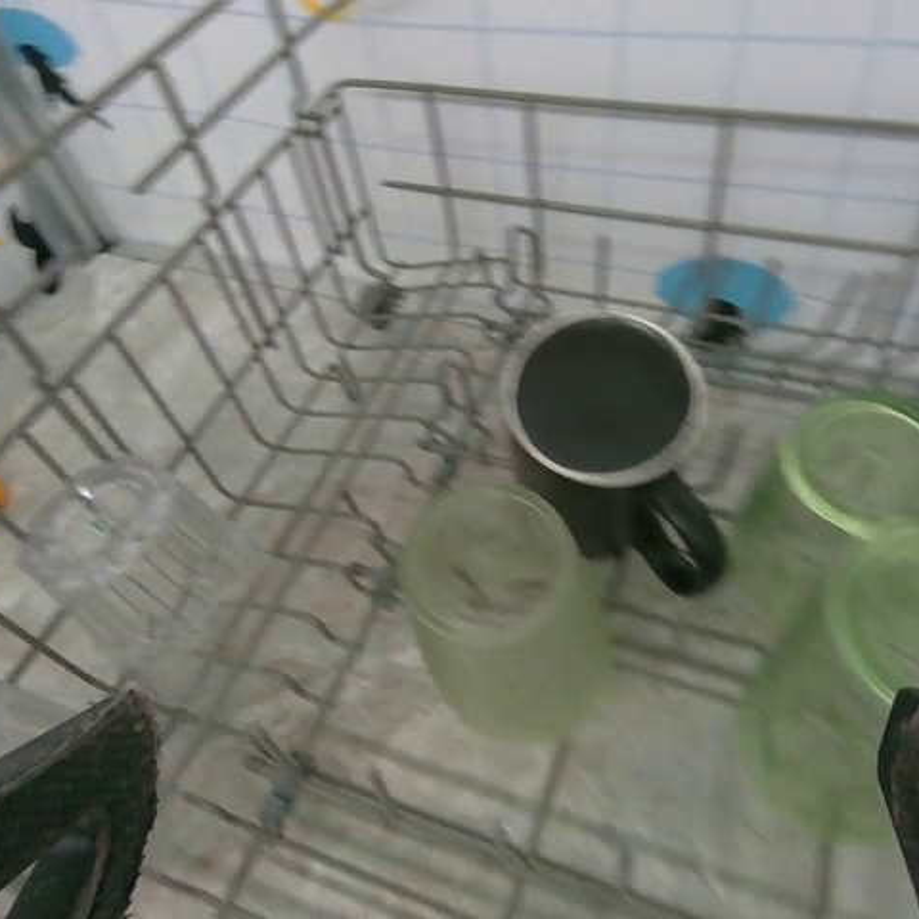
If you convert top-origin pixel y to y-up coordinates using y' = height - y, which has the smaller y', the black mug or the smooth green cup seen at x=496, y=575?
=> the smooth green cup
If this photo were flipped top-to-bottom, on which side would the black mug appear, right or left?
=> right
